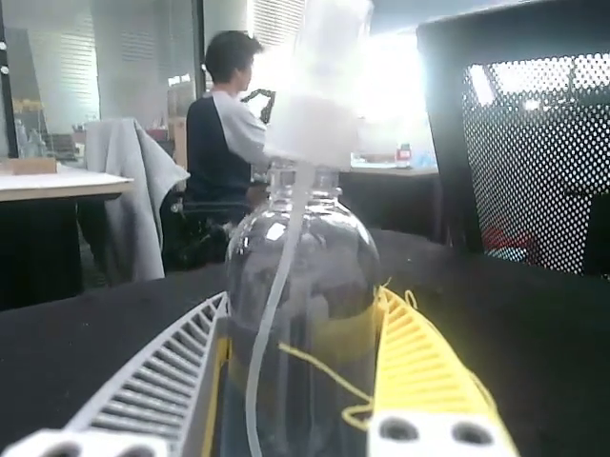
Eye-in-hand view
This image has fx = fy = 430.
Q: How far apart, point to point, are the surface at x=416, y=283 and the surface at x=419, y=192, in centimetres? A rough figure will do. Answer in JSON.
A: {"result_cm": 174}
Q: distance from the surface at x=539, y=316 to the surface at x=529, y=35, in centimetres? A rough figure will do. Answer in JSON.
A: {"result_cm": 20}
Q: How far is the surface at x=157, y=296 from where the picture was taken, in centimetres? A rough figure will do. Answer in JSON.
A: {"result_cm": 34}
